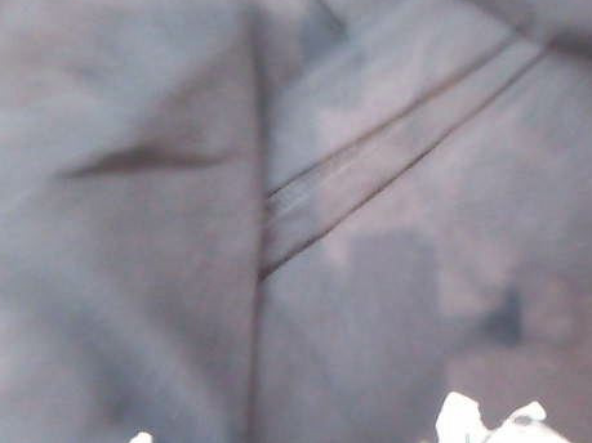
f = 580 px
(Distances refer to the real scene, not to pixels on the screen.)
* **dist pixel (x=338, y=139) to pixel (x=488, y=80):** 2.5 in
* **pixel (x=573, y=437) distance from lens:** 8.2 in
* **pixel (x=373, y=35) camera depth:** 8.2 in
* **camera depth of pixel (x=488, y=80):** 8.5 in
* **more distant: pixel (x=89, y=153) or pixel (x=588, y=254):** pixel (x=588, y=254)
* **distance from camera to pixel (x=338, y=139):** 8.0 in
